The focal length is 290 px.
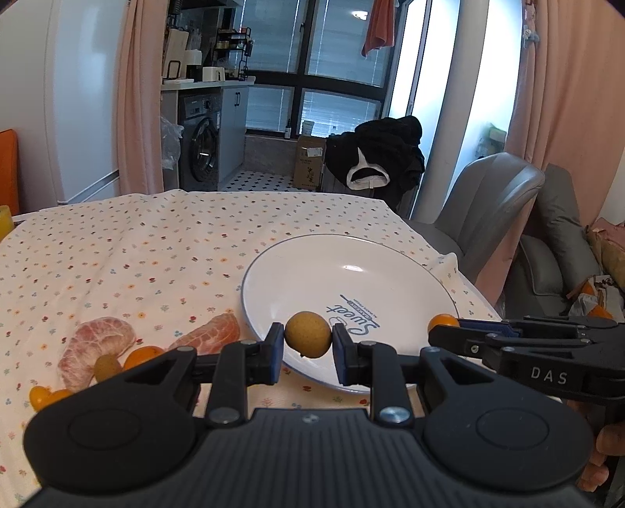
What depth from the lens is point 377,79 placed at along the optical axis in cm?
223.0

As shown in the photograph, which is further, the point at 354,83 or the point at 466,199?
the point at 354,83

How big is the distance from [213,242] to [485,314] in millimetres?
362

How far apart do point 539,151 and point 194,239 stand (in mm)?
1215

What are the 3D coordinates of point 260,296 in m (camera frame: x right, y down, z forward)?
(-0.044, 0.032, 0.259)

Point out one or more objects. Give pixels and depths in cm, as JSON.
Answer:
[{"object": "floral tablecloth", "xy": [156, 242], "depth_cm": 34.3}, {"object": "white plate", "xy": [296, 266], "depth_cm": 31.1}, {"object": "tan-brown round fruit", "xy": [307, 339], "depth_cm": 13.9}]

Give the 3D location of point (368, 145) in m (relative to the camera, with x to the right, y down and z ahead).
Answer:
(0.242, -0.480, 1.123)

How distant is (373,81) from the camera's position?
2.250 m

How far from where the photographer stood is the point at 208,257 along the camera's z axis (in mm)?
335

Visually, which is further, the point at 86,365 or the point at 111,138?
the point at 111,138

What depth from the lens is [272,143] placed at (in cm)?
257.9

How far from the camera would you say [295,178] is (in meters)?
2.479

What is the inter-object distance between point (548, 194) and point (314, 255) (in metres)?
1.294

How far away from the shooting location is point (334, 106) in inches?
96.91

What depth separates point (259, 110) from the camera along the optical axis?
251.7 cm

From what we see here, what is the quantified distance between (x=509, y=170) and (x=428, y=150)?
0.449m

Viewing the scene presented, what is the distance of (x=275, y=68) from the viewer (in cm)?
228.4

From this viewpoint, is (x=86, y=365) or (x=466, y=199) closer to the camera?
(x=86, y=365)
